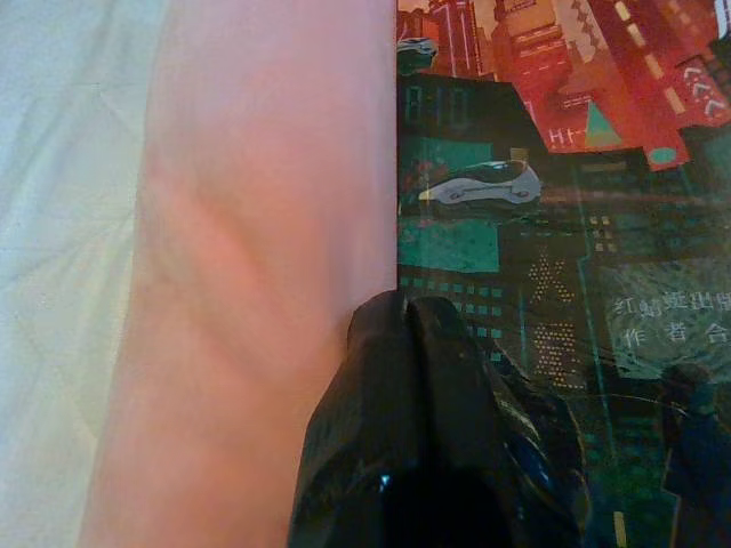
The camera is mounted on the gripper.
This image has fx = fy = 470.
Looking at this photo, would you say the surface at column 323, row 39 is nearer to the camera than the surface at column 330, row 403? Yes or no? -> No.
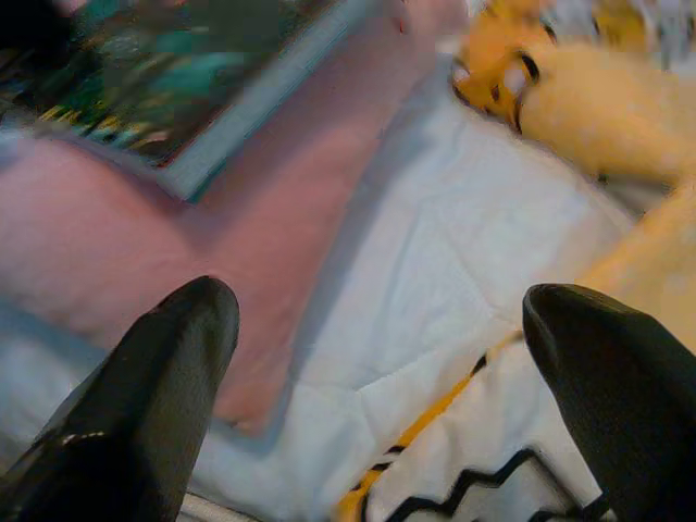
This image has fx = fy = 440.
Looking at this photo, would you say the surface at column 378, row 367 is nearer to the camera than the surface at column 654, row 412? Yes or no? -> No.
